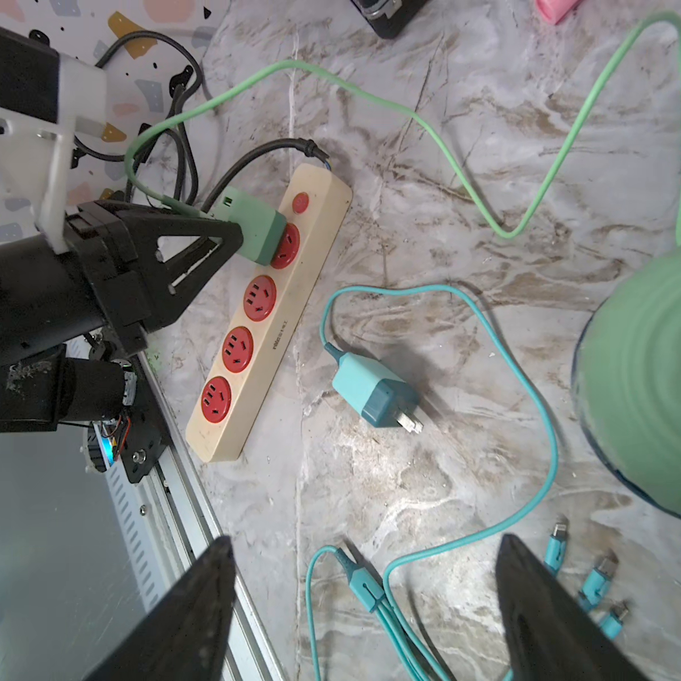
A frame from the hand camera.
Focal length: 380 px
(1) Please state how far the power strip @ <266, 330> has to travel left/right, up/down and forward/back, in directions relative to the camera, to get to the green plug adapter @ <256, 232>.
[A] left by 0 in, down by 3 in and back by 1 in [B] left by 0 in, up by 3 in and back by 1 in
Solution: B
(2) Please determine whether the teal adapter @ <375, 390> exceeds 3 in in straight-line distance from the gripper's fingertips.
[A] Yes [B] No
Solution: A
